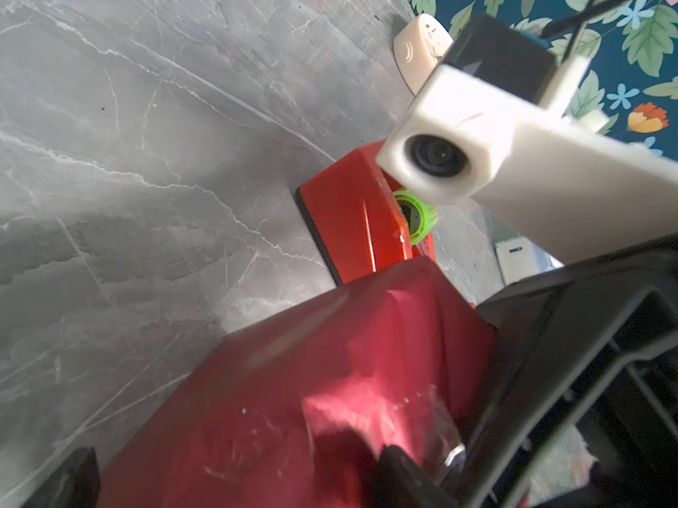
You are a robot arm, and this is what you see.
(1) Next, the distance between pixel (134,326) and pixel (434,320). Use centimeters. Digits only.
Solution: 14.5
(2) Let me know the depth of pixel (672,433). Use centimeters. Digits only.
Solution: 11.4
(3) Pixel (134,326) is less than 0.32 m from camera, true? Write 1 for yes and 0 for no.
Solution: 1
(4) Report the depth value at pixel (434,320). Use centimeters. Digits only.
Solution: 13.1
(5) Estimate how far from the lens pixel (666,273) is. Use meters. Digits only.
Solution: 0.114
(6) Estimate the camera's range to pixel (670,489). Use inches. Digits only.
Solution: 4.7
